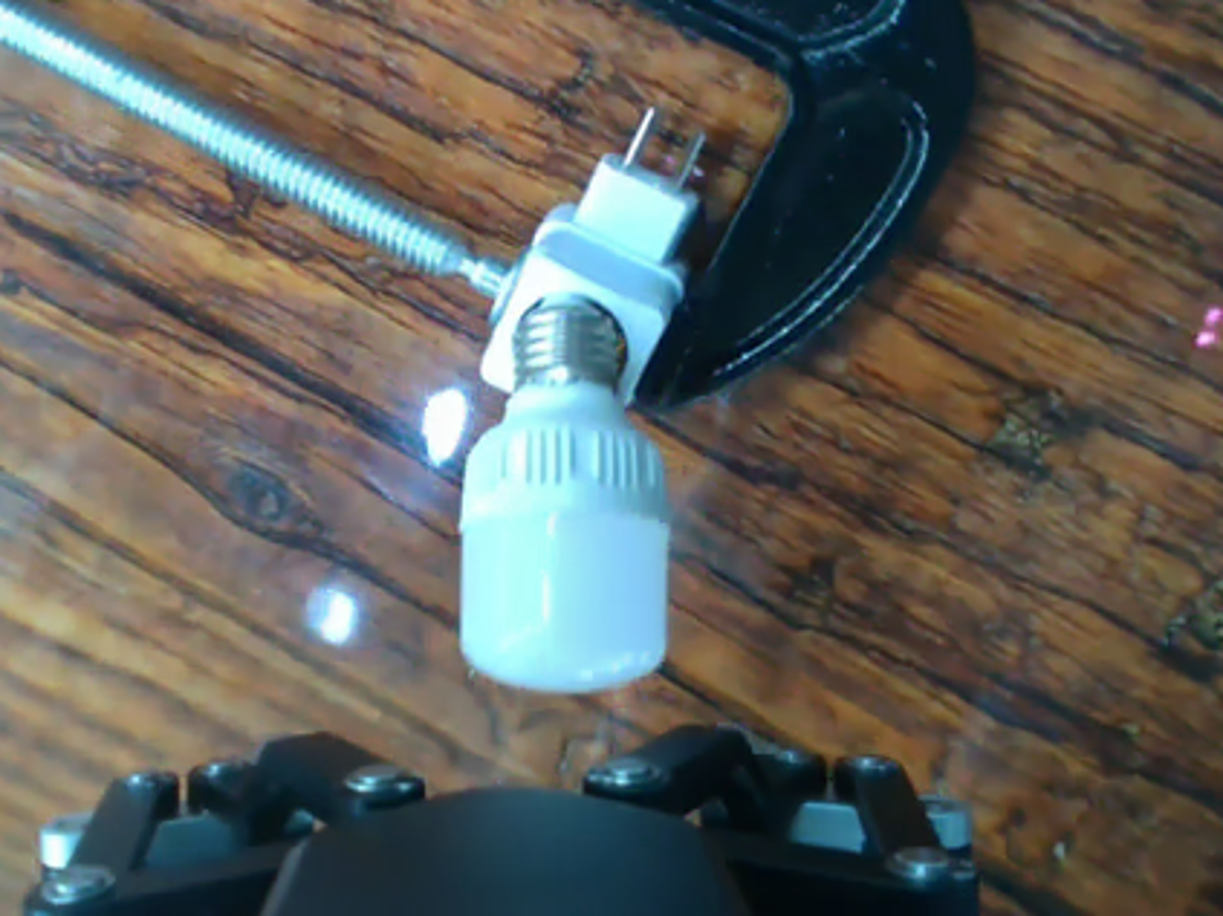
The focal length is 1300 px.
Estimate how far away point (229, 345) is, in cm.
40.6
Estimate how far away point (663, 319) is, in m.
0.32
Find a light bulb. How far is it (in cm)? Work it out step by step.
Pixel: (562, 472)
Edge pixels: (561, 692), (572, 299)
Size in pixels = sqrt((572 - 561)**2 + (692 - 299)**2) = 393 px
True size ~ 9.3 cm
Depth = focal length * true size / size in pixels = 1300 * 9.3 / 393 = 30.8 cm
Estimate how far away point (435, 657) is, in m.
0.44
